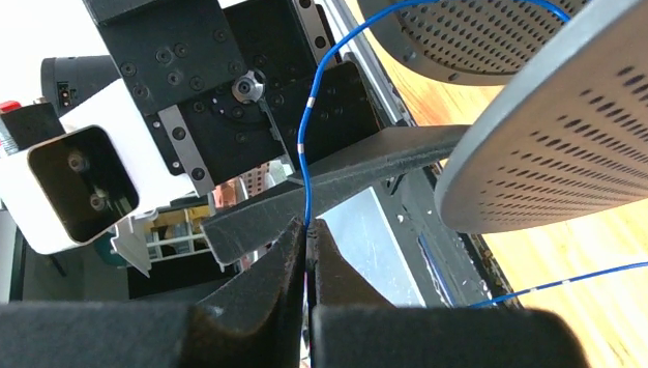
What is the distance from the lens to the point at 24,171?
0.532ft

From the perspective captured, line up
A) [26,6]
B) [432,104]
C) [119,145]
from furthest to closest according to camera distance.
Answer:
[26,6]
[432,104]
[119,145]

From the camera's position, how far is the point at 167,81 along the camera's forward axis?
0.19 metres

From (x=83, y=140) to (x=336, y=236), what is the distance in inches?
25.17

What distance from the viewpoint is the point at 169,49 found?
183 millimetres

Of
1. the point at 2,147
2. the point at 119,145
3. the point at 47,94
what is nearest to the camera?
the point at 2,147

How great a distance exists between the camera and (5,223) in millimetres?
3913

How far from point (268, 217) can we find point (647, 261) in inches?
8.49

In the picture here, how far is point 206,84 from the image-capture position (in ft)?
0.63

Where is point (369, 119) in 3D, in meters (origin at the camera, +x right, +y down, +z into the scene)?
(0.022, -0.032, 0.219)

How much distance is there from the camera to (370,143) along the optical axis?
0.20 m

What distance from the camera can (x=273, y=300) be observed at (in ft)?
0.26

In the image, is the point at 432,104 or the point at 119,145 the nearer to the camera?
the point at 119,145

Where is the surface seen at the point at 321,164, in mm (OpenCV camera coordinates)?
(-1, -9, 196)

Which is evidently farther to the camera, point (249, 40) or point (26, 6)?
point (26, 6)

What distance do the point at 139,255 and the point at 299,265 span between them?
887mm

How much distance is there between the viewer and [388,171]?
16.8 cm

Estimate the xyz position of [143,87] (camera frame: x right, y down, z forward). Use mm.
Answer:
(-74, -40, 182)

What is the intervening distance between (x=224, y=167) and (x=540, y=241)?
0.24 metres

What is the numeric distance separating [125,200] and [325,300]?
5.81 inches

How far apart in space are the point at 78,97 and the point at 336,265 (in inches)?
7.73

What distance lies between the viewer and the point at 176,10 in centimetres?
18.1
